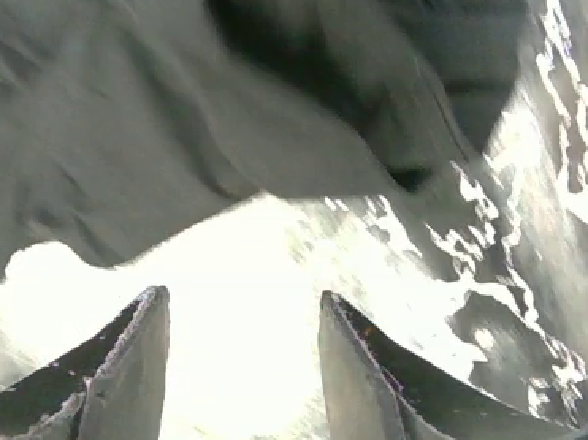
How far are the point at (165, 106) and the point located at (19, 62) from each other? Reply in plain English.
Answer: Roughly 3 inches in a straight line.
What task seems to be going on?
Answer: Possibly handling or folding cloth
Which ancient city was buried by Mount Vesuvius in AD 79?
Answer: Pompeii was buried when Mount Vesuvius erupted in AD 79.
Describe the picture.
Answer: A dark, creased piece of fabric lies on a brightly lit surface with a grey and white pattern, with two dark gripper fingers at the bottom.
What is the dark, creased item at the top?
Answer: A piece of dark fabric
